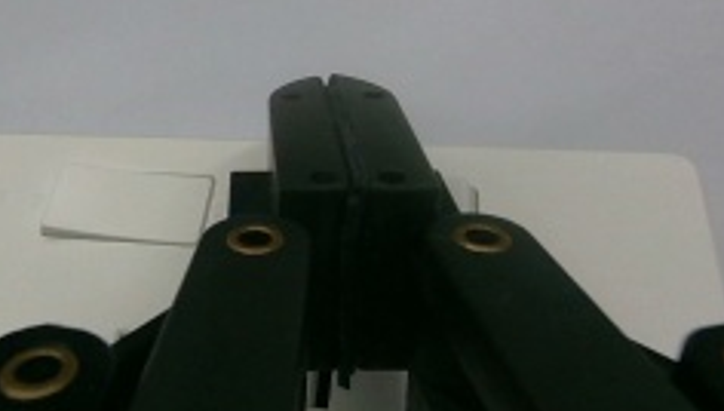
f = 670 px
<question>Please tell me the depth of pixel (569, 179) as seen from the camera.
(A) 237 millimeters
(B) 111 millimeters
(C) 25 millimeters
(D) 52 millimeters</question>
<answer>(B)</answer>
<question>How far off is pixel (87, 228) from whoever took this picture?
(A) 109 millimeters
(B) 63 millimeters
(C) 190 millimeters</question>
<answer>(A)</answer>
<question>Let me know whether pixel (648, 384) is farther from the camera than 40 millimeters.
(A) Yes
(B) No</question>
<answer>(A)</answer>
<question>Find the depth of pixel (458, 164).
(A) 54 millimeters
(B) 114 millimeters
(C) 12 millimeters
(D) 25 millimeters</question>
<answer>(B)</answer>
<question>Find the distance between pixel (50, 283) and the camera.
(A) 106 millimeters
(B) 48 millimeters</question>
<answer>(A)</answer>
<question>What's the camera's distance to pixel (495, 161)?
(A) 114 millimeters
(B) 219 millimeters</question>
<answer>(A)</answer>
